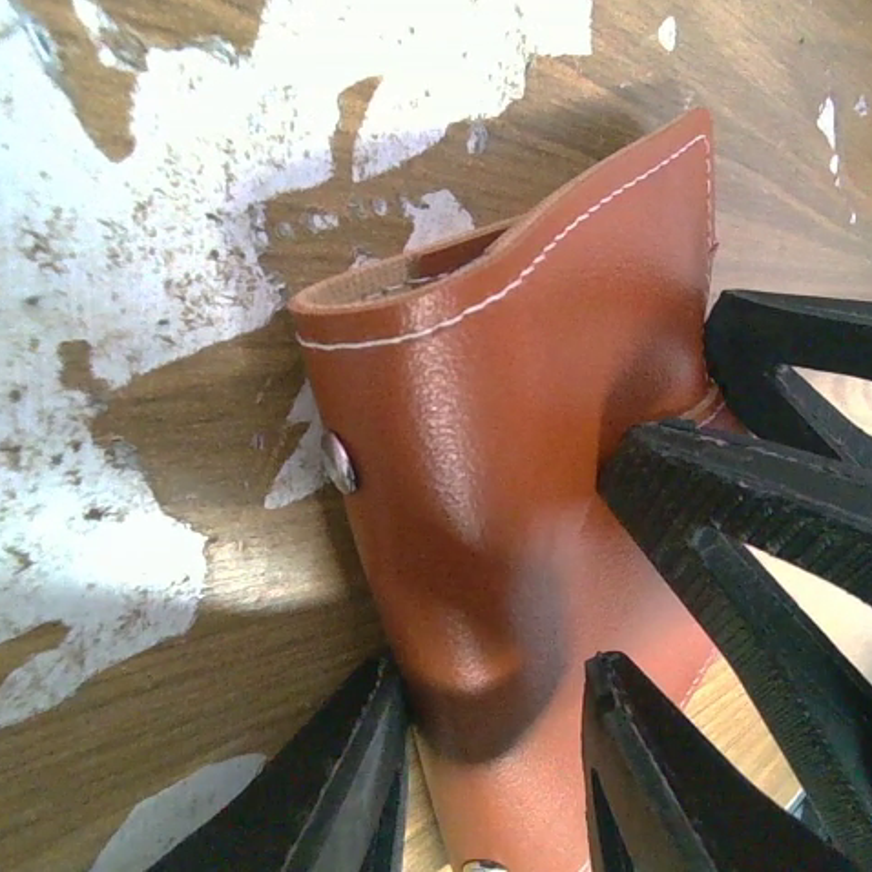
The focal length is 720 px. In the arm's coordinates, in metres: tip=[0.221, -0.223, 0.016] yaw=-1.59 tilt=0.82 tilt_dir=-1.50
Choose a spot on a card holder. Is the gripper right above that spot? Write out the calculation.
Card holder: pixel (491, 416)
Going straight down, the gripper lands at: (493, 698)
Error right in the image ≈ -0.004 m
Error up in the image ≈ 0.042 m
Image right, in the arm's axes = (cos(yaw), sin(yaw)) = (cos(-1.59), sin(-1.59)) = (-0.019, -1.000)
Image up, in the arm's axes = (-sin(yaw), cos(yaw)) = (1.000, -0.019)
Move = error right · image right + error up · image up = -0.004 · (-0.019, -1.000) + 0.042 · (1.000, -0.019) = (0.042, 0.003) m
Goal = tip + move = (0.221, -0.223) + (0.042, 0.003) = (0.263, -0.220) m
Length of the move = √(0.042² + 0.003²) = 0.042 m
Lined up (within 0.02 m)? 0.042 ≥ 0.02, so no
